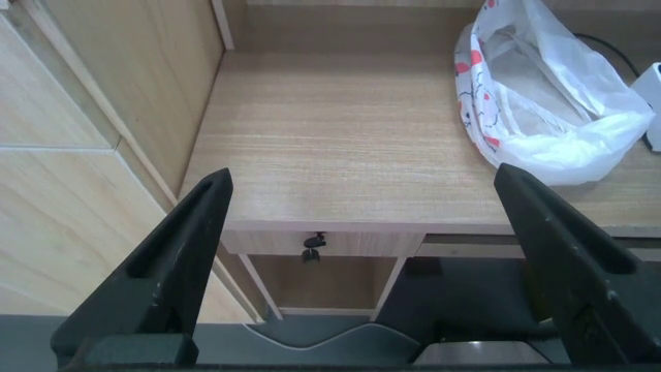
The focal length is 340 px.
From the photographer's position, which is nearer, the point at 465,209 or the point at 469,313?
the point at 465,209

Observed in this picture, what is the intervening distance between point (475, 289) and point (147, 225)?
0.985 meters

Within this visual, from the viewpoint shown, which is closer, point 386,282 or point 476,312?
point 386,282

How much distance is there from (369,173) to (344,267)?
0.595 metres

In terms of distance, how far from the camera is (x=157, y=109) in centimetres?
37.2

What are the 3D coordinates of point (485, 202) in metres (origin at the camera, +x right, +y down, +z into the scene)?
(0.194, 0.009, 0.421)

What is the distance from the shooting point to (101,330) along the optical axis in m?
0.069

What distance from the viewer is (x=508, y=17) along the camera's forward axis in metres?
0.539

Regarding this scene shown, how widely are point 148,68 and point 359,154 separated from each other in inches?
10.33

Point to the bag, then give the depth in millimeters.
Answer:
(537, 93), 524 millimeters

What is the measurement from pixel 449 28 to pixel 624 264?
2.131ft

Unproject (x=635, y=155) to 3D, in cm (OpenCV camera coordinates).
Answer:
(42.2, -5.5, 46.8)

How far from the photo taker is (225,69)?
546mm

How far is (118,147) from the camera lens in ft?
1.047

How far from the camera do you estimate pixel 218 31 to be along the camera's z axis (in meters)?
0.545

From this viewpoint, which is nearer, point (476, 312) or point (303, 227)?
point (303, 227)

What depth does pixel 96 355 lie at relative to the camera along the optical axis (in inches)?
2.50

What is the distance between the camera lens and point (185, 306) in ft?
0.299
